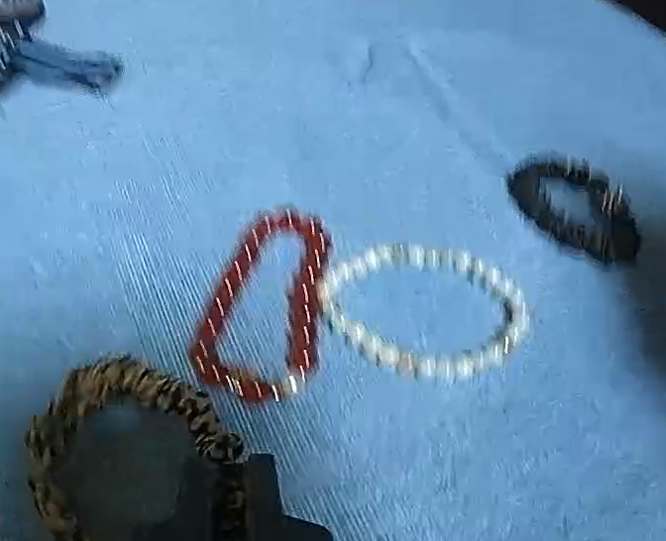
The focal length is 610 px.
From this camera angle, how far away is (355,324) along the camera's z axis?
17.7cm

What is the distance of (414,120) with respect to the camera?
10.65 inches

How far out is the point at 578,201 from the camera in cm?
24.3

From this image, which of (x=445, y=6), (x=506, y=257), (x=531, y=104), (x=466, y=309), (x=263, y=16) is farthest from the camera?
(x=445, y=6)

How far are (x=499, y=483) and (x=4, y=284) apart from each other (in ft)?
0.513

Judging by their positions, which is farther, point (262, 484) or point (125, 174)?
point (125, 174)

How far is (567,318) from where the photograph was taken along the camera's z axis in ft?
0.634

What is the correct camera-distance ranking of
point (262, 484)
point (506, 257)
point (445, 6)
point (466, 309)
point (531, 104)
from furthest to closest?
point (445, 6) → point (531, 104) → point (506, 257) → point (466, 309) → point (262, 484)

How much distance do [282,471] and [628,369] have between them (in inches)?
4.64

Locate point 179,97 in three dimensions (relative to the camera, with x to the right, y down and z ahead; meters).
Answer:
(-0.067, -0.079, 0.261)

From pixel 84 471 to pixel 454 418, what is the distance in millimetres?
97

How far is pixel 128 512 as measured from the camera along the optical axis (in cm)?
12.7

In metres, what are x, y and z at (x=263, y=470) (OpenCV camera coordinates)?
(-0.013, 0.038, 0.112)

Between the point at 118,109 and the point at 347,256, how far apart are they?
12.9 centimetres

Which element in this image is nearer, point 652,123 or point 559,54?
point 652,123

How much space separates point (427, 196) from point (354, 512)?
0.130 metres

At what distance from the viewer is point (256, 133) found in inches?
9.70

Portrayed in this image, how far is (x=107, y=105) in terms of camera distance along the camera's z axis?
252mm

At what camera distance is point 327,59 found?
306 millimetres

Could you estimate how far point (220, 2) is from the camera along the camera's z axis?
14.09 inches

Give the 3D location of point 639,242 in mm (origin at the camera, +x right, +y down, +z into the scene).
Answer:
(124, -13, 223)

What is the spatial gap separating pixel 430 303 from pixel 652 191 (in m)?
0.152

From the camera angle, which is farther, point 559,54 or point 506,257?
point 559,54
